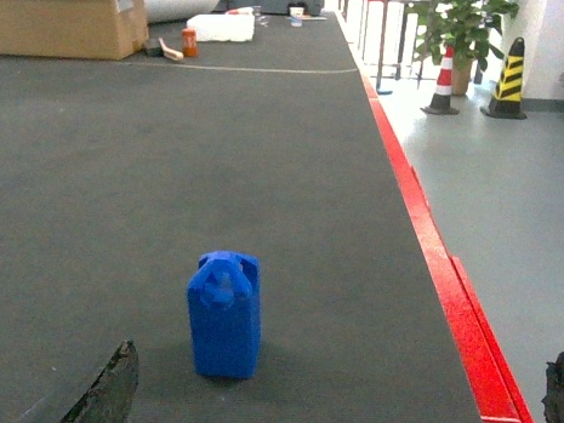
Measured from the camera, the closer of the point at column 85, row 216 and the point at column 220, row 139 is the point at column 85, row 216.
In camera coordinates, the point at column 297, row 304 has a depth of four hundred fifty-one millimetres.
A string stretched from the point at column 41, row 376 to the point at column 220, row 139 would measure five hundred seventy-five millimetres.
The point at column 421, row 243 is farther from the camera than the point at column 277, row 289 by ninety-three millimetres.
